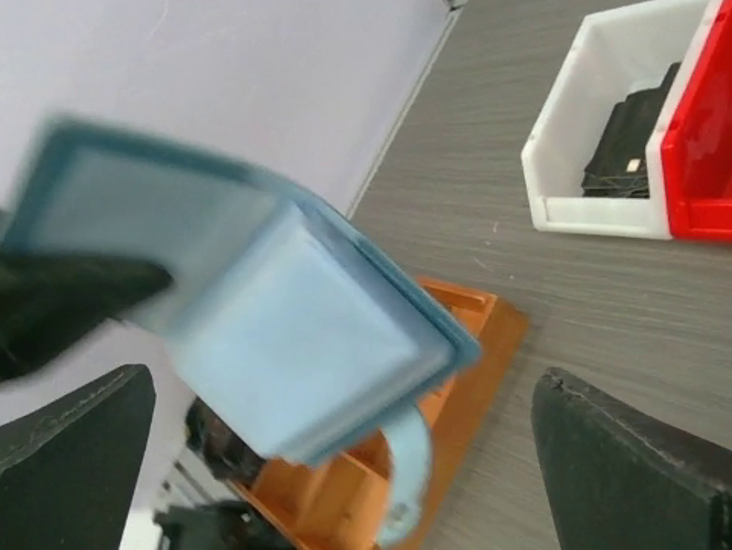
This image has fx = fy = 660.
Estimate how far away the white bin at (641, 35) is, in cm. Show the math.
True span ≈ 18.6 cm
Edges: (587, 234), (640, 4)
Apparent span = √((640 − 587)² + (234 − 4)²) = 236 px
Distance from the camera = focal length × true span ÷ apparent span = 660 × 18.6 ÷ 236 = 52.0 cm
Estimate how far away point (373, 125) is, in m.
0.933
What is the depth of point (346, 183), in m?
0.925
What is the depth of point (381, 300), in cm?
21.2
